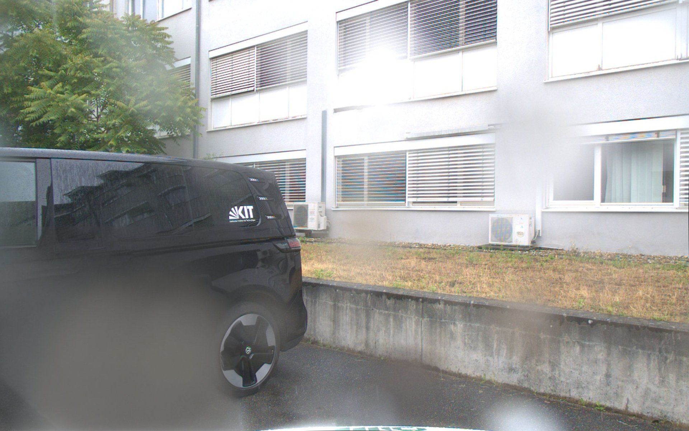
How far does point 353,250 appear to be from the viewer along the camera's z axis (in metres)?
11.3

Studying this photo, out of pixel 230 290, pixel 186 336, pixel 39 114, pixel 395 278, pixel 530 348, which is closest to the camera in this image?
pixel 186 336

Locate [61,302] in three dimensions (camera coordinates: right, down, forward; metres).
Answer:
(-1.79, 0.54, 3.60)

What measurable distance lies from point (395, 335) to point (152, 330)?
8.62 feet

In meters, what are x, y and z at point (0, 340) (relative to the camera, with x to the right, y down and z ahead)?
(-2.01, 0.70, 3.33)

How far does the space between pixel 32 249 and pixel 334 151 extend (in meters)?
10.7

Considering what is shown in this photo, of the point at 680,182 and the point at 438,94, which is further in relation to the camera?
the point at 438,94

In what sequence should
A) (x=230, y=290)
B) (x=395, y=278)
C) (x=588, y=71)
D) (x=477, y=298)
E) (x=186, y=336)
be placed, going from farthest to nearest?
1. (x=588, y=71)
2. (x=395, y=278)
3. (x=477, y=298)
4. (x=230, y=290)
5. (x=186, y=336)

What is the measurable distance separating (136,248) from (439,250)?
7183 mm

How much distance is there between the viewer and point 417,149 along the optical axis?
40.9 ft

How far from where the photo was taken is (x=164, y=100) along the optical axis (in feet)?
46.1

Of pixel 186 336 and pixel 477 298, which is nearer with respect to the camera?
pixel 186 336

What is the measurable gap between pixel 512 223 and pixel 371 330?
5.35 m

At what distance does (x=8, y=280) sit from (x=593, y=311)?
167 inches

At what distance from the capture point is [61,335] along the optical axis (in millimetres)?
3571

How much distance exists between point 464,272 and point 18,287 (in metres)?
5.30

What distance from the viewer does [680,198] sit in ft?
29.8

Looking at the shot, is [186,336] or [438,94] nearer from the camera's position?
[186,336]

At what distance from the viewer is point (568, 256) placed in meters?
9.16

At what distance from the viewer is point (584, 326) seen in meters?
4.57

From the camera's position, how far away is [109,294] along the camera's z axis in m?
3.85

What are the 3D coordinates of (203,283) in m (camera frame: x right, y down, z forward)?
(-1.10, 0.51, 4.36)

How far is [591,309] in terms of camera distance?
192 inches
